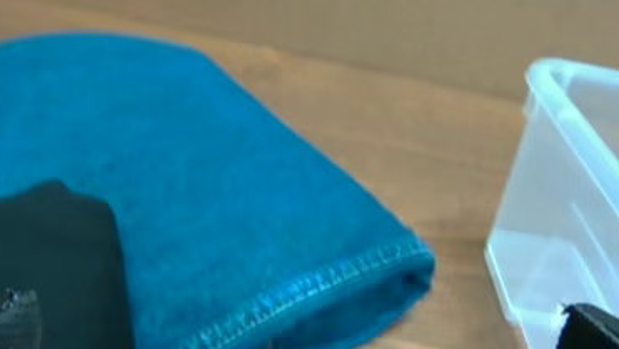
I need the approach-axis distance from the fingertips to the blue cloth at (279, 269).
approximately 0.130 m
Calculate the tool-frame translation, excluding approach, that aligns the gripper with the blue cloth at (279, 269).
left by 0.008 m and down by 0.098 m
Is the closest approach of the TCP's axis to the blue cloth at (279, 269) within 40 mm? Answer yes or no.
no
